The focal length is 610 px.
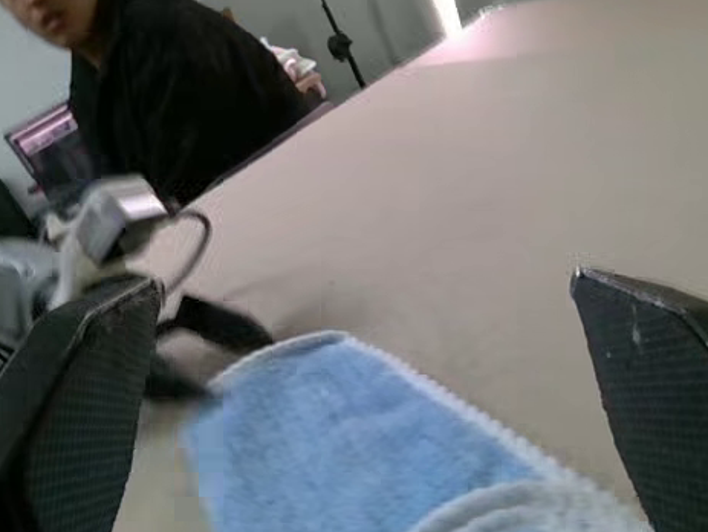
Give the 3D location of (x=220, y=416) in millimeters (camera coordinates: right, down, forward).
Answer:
(-70, 79, 314)

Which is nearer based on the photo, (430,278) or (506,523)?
(506,523)

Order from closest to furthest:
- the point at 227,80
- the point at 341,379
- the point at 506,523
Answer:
the point at 506,523 → the point at 341,379 → the point at 227,80

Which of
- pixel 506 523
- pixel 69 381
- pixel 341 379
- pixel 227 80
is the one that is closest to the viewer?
pixel 69 381

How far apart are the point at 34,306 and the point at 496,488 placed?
0.300 m

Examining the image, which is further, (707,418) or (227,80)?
(227,80)

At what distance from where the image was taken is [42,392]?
0.201 feet

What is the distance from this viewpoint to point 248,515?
0.251 m

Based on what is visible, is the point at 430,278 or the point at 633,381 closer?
the point at 633,381

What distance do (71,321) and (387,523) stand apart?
17.5 centimetres

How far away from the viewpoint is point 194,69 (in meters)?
0.998

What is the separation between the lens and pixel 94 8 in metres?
0.974

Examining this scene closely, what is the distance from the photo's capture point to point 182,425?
33.1cm

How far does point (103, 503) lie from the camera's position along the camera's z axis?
2.86 inches

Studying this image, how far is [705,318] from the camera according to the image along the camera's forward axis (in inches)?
2.96

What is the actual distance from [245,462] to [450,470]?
10.2 centimetres

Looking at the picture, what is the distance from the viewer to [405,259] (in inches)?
14.64

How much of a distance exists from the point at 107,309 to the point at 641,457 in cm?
7.6

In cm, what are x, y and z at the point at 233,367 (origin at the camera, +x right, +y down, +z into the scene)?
(-6.8, 5.7, 33.6)

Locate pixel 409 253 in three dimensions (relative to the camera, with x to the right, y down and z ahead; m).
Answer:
(0.034, -0.008, 0.377)

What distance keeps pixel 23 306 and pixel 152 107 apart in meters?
0.713

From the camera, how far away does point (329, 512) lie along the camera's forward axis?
0.762ft

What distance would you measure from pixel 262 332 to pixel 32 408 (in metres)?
0.303
